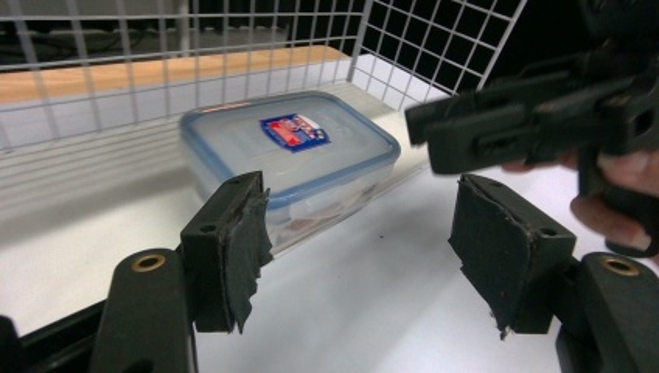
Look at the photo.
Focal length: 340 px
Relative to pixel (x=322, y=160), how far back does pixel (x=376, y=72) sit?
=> 291 mm
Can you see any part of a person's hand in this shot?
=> Yes, some fingers are visible at the right edge.
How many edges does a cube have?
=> A cube has 12 edges.
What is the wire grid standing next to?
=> A clear plastic container with a lid
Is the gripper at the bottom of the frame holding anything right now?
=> No, its jaws are open with nothing gripped between them.
